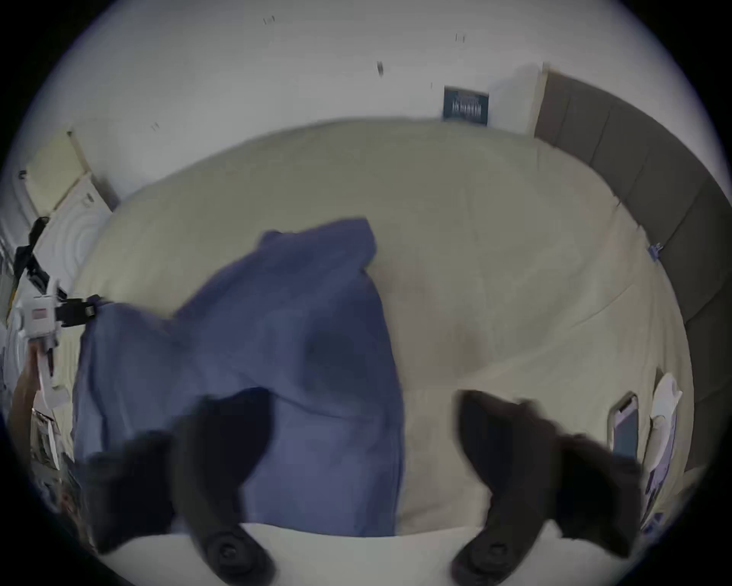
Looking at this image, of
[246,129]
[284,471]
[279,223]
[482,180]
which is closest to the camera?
[284,471]

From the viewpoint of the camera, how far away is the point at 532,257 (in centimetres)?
19.2

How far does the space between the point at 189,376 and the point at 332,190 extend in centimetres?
30.3

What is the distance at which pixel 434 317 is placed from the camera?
0.558ft

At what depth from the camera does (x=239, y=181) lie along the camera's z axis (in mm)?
357

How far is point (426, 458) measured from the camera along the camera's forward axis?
117mm

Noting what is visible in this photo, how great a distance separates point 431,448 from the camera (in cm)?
12.0

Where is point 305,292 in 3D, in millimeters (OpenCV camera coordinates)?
(-61, -1, 214)

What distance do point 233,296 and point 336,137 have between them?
1.508 ft

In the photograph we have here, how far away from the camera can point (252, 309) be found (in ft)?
0.686

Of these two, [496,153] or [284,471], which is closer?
[284,471]

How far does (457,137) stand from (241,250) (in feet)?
1.751

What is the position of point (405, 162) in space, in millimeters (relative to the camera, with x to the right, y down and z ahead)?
(68, -223, 323)

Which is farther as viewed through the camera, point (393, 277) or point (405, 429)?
point (393, 277)

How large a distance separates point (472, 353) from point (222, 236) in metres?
0.326

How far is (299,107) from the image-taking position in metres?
0.556

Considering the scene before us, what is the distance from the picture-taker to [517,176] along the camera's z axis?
28.8 centimetres

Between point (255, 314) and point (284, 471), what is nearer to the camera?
point (284, 471)

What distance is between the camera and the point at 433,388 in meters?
0.141

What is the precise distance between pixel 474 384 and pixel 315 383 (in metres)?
0.126

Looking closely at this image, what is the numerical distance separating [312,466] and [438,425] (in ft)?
0.350

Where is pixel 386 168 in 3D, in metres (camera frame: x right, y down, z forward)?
(0.033, -0.202, 0.314)

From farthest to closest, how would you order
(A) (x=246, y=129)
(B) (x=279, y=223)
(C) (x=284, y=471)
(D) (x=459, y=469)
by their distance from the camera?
(A) (x=246, y=129), (B) (x=279, y=223), (C) (x=284, y=471), (D) (x=459, y=469)
